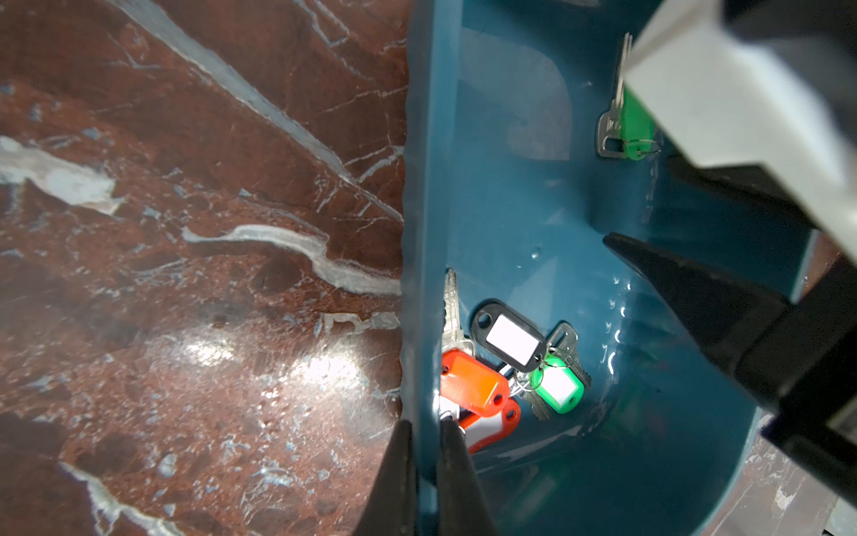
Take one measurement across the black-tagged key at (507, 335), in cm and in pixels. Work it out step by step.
Actual size ≈ 2.2 cm
Edges: (495, 354), (521, 316)
Size in pixels = √((521 - 495)² + (354 - 316)²) = 46 px
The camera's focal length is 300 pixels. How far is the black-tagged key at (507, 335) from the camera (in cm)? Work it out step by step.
Distance from the camera = focal length · actual size / size in pixels = 300 · 2.2 / 46 = 14.3 cm
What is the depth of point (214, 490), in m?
0.123
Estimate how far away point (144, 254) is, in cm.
9.9
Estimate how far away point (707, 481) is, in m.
0.134
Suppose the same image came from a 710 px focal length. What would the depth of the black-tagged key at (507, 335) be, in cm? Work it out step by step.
Distance from the camera = focal length · actual size / size in pixels = 710 · 2.2 / 46 = 34.0 cm
